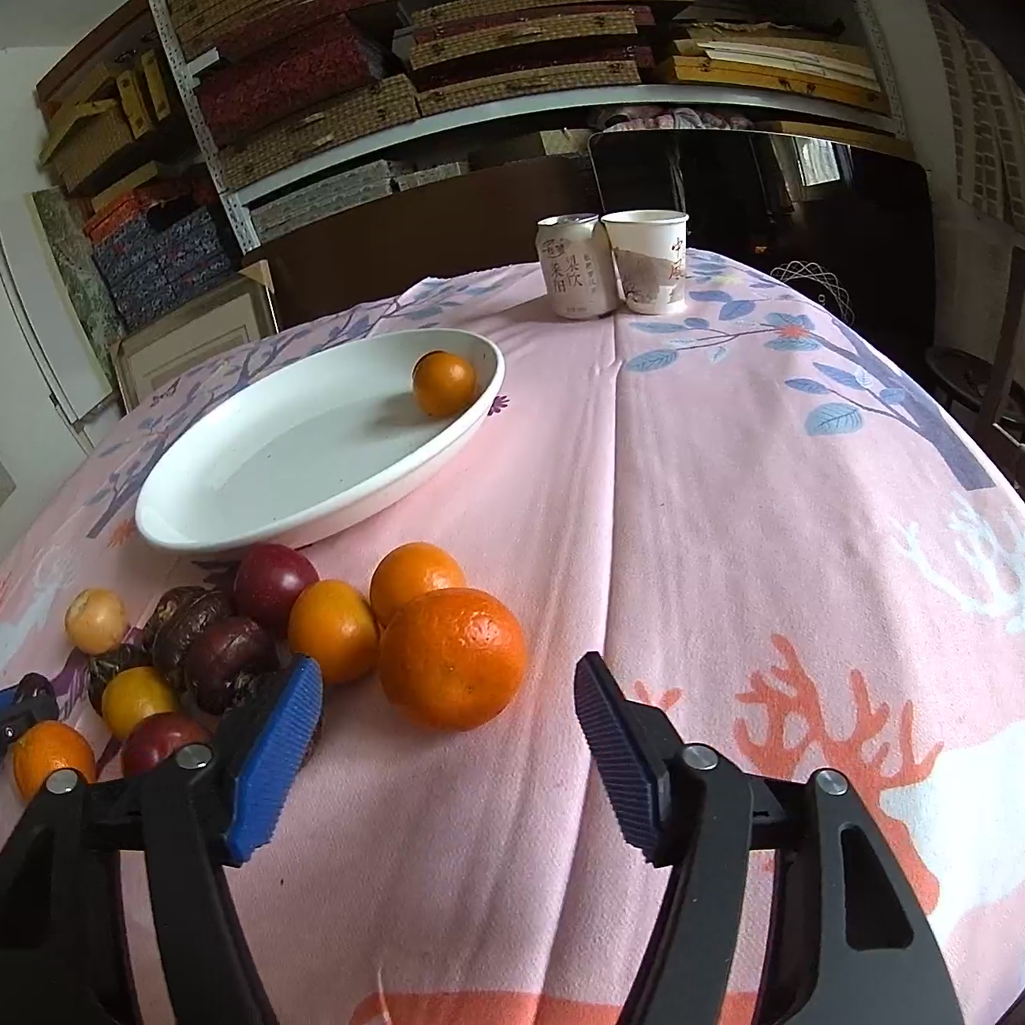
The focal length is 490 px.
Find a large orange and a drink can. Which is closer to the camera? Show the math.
Large orange: pixel (452, 649), depth ≈ 13.1 cm
Drink can: pixel (575, 251), depth ≈ 33.7 cm
Comparison: 13.1 < 33.7
Closer to the camera: large orange
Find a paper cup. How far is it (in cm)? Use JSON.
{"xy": [650, 240], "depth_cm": 30.0}
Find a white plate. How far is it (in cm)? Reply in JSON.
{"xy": [329, 439], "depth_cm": 31.6}
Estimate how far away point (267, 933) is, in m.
0.105
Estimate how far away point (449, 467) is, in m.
0.262
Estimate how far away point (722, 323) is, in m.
0.295
